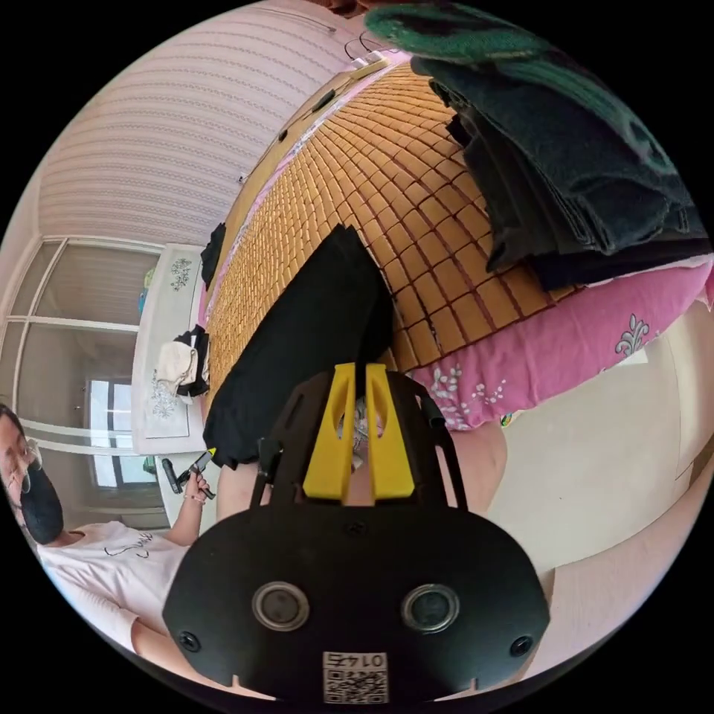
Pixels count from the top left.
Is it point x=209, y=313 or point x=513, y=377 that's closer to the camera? point x=513, y=377
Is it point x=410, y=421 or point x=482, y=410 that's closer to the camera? point x=410, y=421
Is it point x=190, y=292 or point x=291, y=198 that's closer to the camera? point x=291, y=198
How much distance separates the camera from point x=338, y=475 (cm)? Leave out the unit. 6.3
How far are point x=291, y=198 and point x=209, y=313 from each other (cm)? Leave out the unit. 95.7
